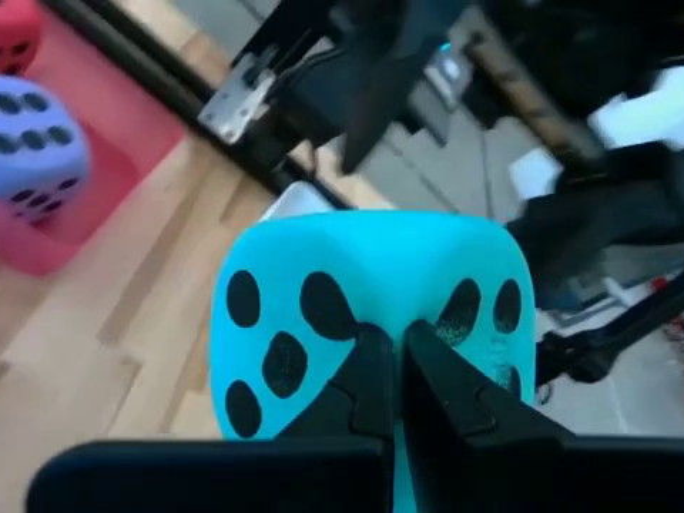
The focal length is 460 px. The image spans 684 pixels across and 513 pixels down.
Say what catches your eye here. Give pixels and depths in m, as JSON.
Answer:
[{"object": "pink tray", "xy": [27, 234], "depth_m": 0.311}]

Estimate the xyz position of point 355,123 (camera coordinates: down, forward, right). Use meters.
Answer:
(-0.043, 0.149, 0.004)

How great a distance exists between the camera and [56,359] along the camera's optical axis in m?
0.34

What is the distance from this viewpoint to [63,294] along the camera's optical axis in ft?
1.19

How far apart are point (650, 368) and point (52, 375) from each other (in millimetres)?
4496

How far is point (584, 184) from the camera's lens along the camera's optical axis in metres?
0.20

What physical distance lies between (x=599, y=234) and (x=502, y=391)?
14.0 centimetres

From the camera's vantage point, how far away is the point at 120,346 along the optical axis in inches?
14.76

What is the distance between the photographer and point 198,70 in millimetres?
593

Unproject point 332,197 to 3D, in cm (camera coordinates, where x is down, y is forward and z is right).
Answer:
(-8.1, 63.8, -1.3)

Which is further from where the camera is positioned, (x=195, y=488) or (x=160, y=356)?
(x=160, y=356)

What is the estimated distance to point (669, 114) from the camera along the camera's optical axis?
3.23 meters

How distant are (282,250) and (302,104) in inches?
15.70

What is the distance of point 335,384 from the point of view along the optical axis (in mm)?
74

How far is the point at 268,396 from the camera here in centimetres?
13.7

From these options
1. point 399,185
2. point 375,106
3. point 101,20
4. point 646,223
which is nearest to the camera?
point 375,106

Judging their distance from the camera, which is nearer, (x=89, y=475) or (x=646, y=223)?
(x=89, y=475)

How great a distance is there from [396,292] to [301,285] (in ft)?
0.09
